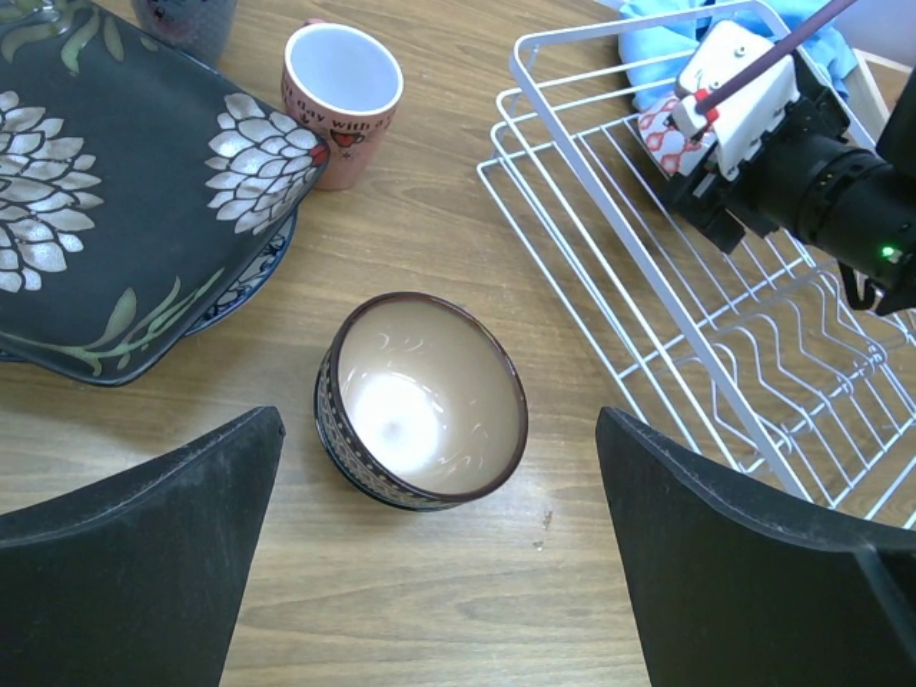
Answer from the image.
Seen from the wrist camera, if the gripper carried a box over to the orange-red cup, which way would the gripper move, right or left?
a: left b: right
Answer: a
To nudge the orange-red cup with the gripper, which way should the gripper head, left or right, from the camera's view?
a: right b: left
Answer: b
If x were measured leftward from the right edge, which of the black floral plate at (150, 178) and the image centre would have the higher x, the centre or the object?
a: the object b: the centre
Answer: a
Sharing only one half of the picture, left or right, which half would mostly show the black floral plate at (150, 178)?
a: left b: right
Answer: a
